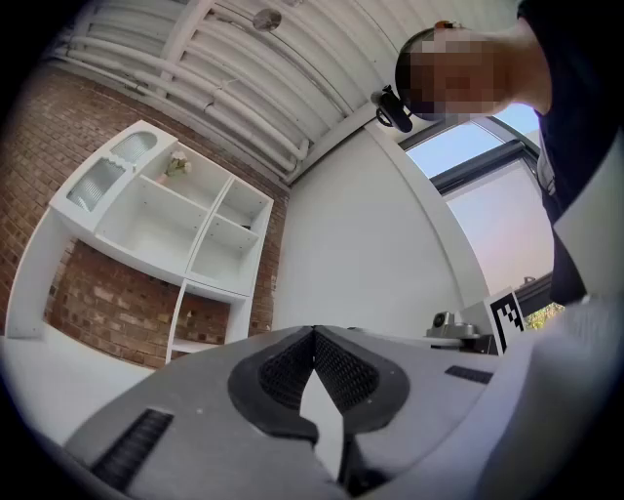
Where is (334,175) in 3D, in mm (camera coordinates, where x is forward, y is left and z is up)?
(1164, -198, 629)

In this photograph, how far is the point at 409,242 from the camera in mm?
556

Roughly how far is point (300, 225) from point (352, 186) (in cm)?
50.6

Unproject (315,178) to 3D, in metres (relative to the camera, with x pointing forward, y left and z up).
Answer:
(1.380, -0.037, 0.709)

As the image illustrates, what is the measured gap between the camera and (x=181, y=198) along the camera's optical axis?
1.701ft

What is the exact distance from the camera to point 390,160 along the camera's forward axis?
798 mm

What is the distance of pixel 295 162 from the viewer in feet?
4.53

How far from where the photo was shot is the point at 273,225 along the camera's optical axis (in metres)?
1.31

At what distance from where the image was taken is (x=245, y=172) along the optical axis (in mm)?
1271

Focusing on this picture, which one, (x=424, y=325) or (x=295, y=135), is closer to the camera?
(x=424, y=325)

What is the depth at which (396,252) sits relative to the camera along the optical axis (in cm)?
58.2

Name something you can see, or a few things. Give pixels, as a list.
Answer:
- white shelf (171,220)
- brick wall (97,303)

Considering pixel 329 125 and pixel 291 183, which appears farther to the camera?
pixel 291 183

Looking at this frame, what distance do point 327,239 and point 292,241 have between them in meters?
0.37

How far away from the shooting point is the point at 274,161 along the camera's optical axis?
1.31 m

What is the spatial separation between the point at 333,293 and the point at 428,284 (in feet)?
1.42

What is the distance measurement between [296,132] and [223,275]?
1584 millimetres

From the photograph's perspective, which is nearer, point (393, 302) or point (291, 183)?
point (393, 302)
